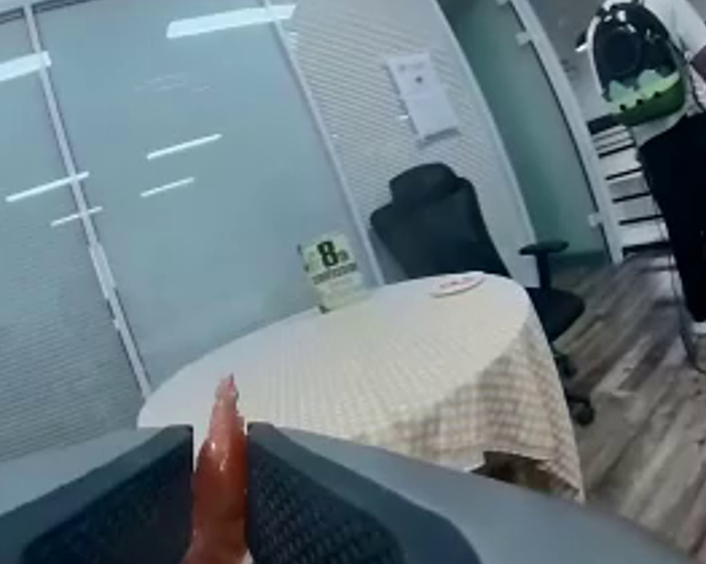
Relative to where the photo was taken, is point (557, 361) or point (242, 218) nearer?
point (242, 218)

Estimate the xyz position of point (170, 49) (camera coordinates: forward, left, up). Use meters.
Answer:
(1.434, 0.727, 0.996)

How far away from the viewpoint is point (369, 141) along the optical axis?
1.912 metres

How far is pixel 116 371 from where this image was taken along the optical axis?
1308 mm

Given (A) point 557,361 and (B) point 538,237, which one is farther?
(B) point 538,237

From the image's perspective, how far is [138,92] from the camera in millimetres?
1363

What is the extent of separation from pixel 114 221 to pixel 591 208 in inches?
121.90

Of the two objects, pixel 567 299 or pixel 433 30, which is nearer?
pixel 567 299

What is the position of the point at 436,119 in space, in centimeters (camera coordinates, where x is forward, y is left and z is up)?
(212.5, -47.0, 83.9)

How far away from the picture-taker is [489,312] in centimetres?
90.4

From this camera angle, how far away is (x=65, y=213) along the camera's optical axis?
121.6cm

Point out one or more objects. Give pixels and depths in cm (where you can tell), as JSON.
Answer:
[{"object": "black chair", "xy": [444, 221], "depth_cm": 187.4}, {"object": "small white plate", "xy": [455, 288], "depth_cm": 114.7}, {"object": "orange shrimp", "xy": [216, 479]}]

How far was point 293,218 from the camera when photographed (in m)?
1.696

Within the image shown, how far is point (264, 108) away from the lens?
1648mm

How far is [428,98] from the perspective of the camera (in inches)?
83.02

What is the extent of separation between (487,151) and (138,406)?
86.03 inches

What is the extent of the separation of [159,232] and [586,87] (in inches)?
167.49

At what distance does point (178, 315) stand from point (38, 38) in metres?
1.310
